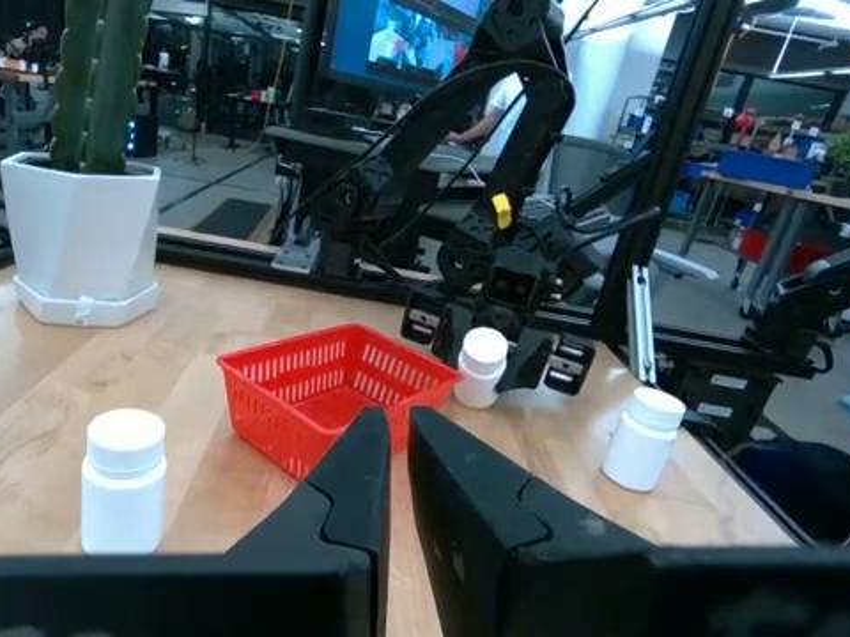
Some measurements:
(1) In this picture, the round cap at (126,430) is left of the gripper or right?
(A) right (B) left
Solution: B
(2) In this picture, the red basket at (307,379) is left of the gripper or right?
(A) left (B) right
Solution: A
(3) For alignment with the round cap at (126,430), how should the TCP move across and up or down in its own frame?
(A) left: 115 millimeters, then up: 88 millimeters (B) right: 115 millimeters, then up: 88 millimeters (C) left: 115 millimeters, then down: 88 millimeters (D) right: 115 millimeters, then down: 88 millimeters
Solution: C
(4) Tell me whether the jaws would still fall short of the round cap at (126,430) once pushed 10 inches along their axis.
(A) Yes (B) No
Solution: B
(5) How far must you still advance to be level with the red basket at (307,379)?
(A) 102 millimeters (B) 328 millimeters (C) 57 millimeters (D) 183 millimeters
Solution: B
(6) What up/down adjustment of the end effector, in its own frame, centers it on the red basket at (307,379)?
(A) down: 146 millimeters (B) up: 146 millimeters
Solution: A
